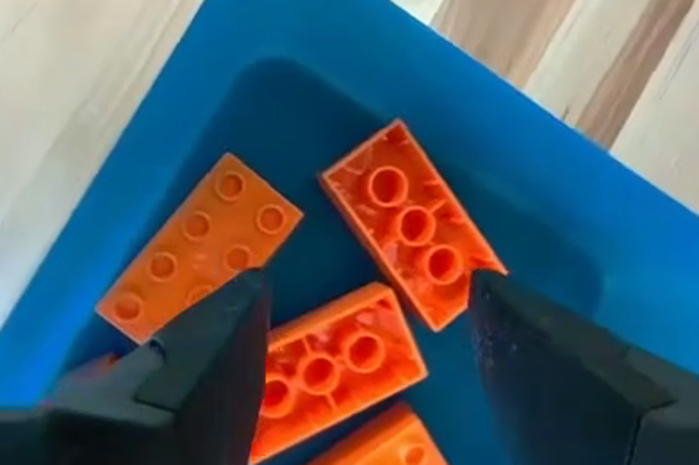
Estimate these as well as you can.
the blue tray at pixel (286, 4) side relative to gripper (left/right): left
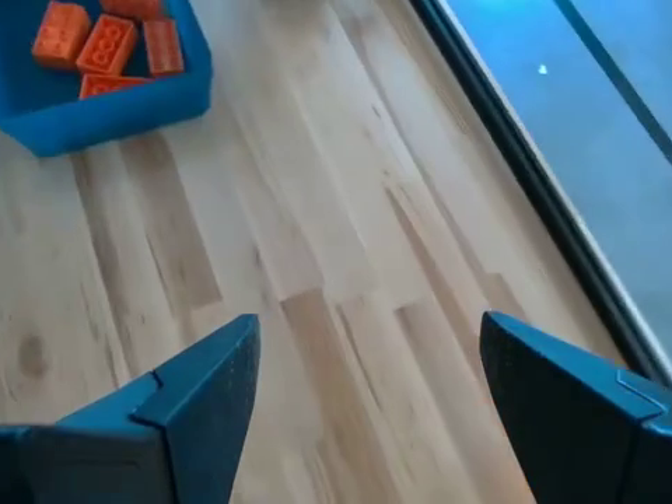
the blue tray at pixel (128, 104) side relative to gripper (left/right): left
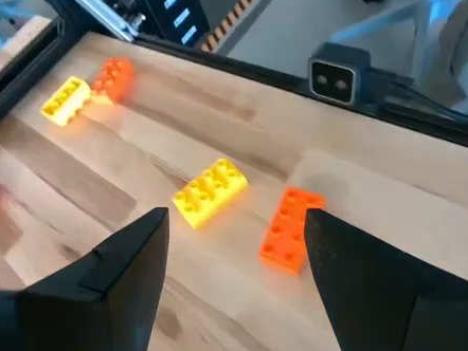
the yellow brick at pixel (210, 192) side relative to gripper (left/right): left
